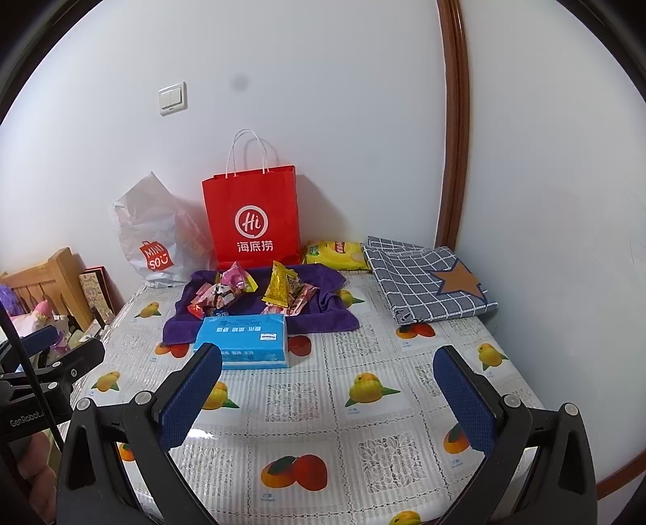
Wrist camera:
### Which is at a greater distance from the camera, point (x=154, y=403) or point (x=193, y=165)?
point (x=193, y=165)

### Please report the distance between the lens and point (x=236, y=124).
0.540 m

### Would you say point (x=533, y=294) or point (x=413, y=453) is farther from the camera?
point (x=533, y=294)

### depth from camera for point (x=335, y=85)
0.515 m

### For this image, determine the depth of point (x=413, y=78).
0.507 m

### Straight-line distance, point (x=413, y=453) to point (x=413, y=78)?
0.839 m

